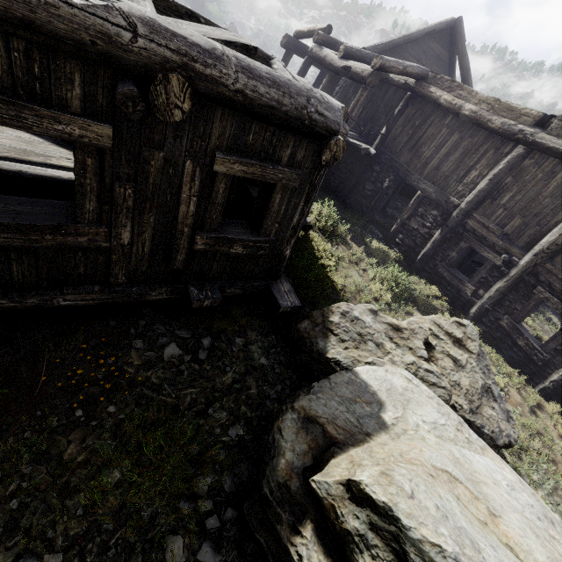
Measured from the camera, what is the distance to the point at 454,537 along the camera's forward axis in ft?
5.79

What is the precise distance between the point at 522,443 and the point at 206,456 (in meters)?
6.56

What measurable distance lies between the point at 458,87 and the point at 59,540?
13.9 meters

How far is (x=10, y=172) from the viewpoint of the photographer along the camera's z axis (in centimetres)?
432

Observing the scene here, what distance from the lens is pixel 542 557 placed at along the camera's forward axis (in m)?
2.13

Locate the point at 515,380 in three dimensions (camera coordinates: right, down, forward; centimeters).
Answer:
(616, 262, 739)

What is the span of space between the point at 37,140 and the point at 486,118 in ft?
39.3

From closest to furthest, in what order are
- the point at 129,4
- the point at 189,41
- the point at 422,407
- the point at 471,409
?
1. the point at 129,4
2. the point at 189,41
3. the point at 422,407
4. the point at 471,409

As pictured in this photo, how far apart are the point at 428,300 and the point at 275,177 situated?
7234 mm

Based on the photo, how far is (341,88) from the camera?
1384 cm

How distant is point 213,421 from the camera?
3.65 meters

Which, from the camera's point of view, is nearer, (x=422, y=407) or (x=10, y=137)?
(x=422, y=407)

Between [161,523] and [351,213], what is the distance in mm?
11029

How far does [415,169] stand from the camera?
10609 millimetres

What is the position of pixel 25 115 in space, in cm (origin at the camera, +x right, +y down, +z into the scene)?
(-214, -138, 235)

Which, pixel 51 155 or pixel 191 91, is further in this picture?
pixel 51 155

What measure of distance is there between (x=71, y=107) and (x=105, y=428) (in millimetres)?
3248

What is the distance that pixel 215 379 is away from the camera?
409 centimetres

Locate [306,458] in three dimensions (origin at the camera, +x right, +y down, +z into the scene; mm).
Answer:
(253, 1800, 2844)

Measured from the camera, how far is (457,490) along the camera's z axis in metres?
2.35

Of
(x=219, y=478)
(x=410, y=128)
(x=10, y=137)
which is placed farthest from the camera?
(x=410, y=128)

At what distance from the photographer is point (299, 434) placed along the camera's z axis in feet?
10.0

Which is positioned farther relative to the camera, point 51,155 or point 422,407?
point 51,155
